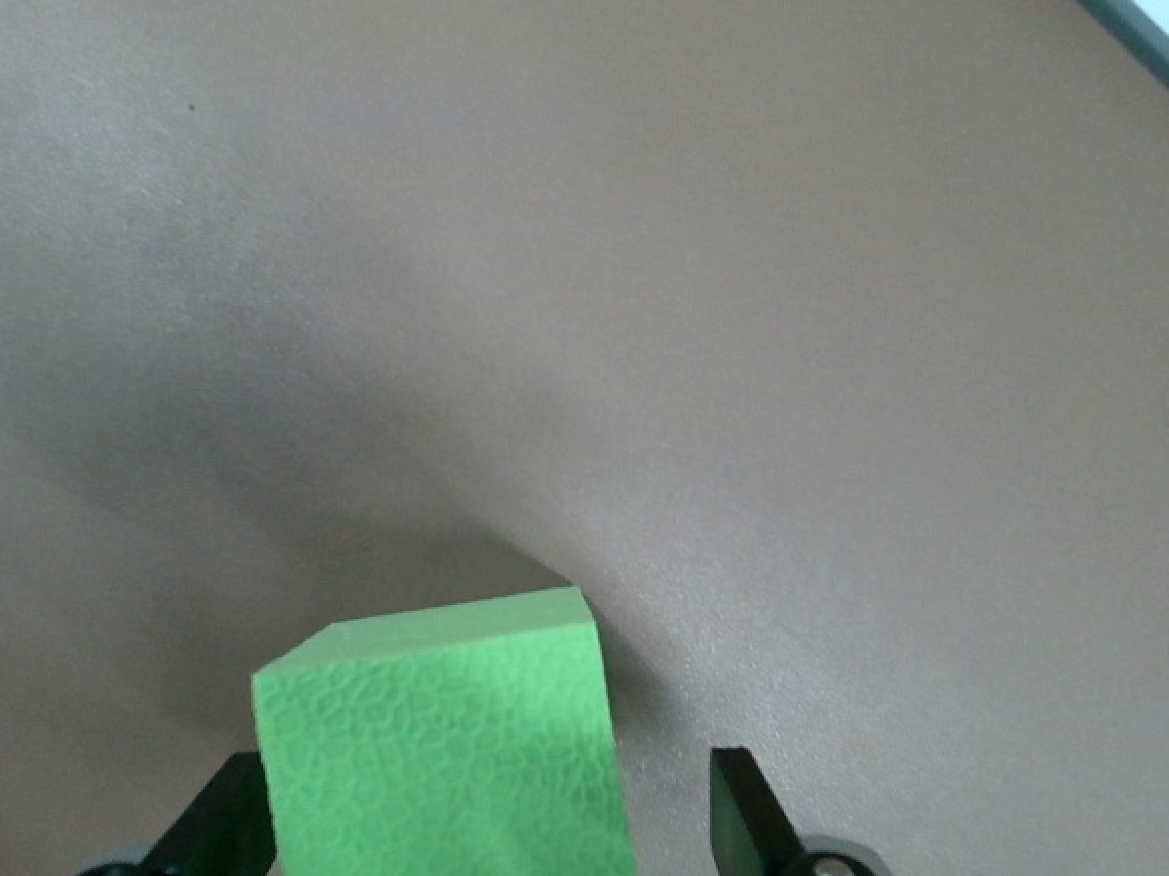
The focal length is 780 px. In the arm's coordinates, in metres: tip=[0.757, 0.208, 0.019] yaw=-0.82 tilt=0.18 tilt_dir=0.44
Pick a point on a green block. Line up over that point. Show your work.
Green block: at (441, 747)
Spot straight below the gripper: (494, 763)
Error right in the picture ≈ -0.008 m
Error up in the picture ≈ 0.015 m
Picture right, in the arm's axes = (cos(yaw), sin(yaw)) = (cos(-0.82), sin(-0.82)) = (0.682, -0.731)
Picture up, in the arm's axes = (-sin(yaw), cos(yaw)) = (0.731, 0.682)
Move = error right · picture right + error up · picture up = -0.008 · (0.682, -0.731) + 0.015 · (0.731, 0.682) = (0.006, 0.016) m
New position = tip + move = (0.757, 0.208) + (0.006, 0.016) = (0.763, 0.224) m
Length of the move = √(0.006² + 0.016²) = 0.017 m
Lined up to begin with (within 0.02 m)? 0.017 < 0.02, so yes
